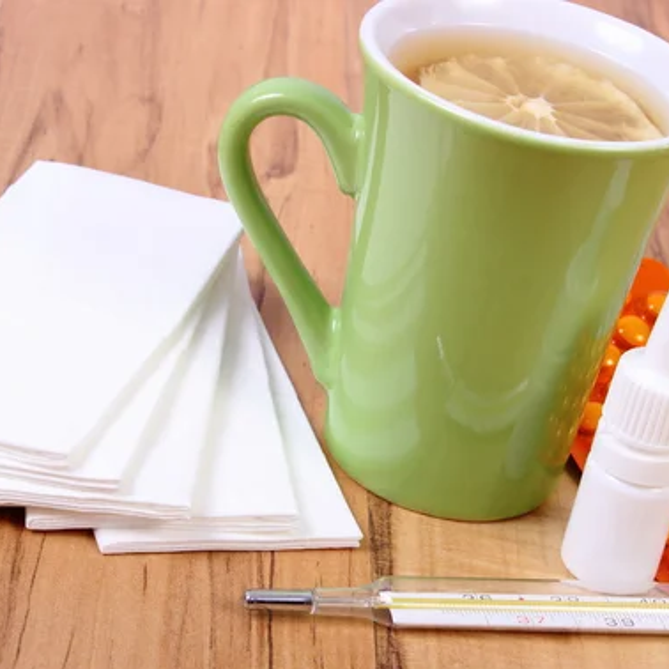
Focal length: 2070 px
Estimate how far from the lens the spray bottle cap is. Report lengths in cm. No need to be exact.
39

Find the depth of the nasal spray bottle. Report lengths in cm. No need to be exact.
40

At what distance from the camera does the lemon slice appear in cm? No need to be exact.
40

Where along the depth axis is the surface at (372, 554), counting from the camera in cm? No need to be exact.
42

